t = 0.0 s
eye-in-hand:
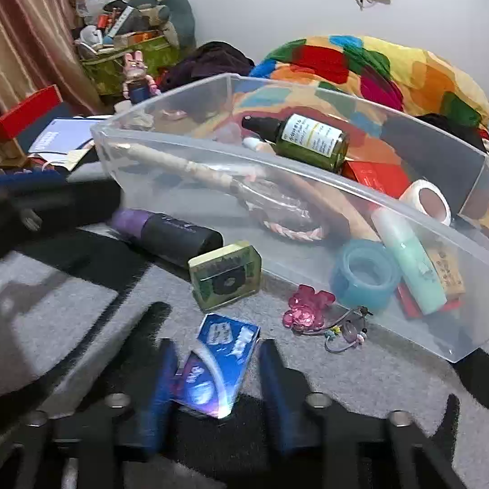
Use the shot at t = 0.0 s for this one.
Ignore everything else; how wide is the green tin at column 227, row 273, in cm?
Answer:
3.8 centimeters
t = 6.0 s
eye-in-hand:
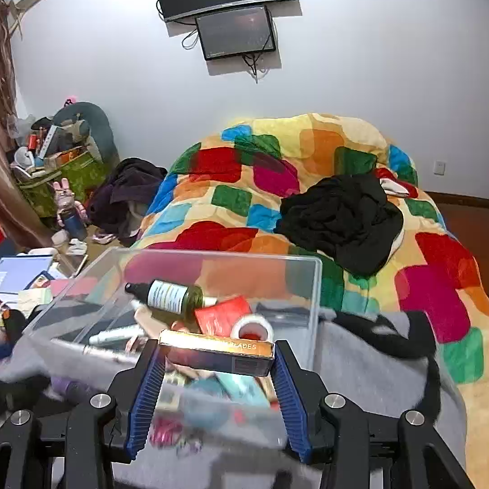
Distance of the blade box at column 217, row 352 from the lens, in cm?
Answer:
11.0 centimeters
